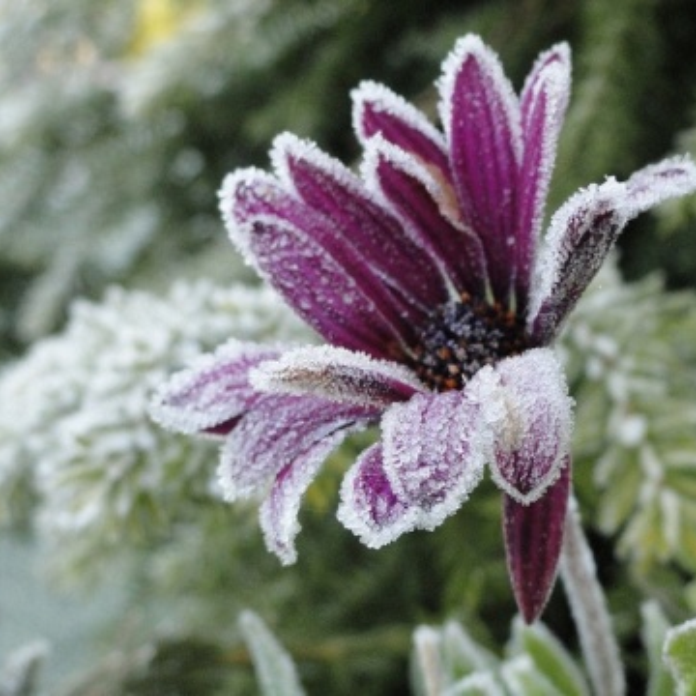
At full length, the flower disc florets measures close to 1.1 cm.
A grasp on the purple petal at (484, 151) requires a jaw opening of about 0.7 cm.
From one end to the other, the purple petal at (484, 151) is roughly 2.5 cm.
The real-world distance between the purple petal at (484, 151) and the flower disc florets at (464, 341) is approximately 1.9 cm.
